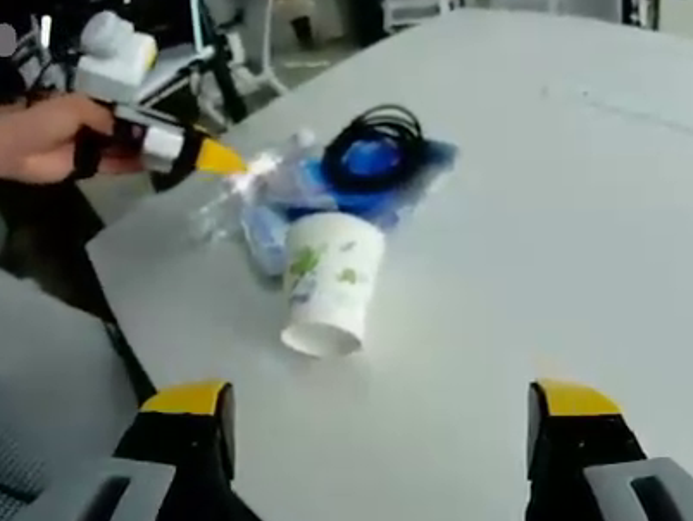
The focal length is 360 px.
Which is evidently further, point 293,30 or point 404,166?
point 293,30

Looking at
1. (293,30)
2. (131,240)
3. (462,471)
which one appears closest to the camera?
(462,471)

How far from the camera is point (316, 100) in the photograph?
0.578 meters

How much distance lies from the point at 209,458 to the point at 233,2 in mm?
5097

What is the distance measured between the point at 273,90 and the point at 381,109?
117.0 cm

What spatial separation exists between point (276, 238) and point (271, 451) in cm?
18.5

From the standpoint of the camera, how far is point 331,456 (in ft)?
0.653

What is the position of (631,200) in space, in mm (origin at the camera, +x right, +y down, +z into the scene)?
(260, -48, 257)

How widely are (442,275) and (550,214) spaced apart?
0.373 ft

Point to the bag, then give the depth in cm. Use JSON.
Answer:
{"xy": [376, 207], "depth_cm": 31.6}

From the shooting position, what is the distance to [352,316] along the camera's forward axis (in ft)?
0.717

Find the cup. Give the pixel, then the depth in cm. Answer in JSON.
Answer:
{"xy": [326, 282], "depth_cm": 22.3}

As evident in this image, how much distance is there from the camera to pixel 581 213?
26.8 centimetres

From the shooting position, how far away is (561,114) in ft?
1.240

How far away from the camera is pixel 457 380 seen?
0.695 feet

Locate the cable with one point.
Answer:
[374, 145]

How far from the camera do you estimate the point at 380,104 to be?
50.5 cm

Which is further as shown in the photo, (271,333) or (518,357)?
(271,333)

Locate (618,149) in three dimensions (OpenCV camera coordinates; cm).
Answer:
(29.8, -11.5, 30.8)

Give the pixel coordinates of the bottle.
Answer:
[240, 204]

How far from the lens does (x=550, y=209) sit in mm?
282
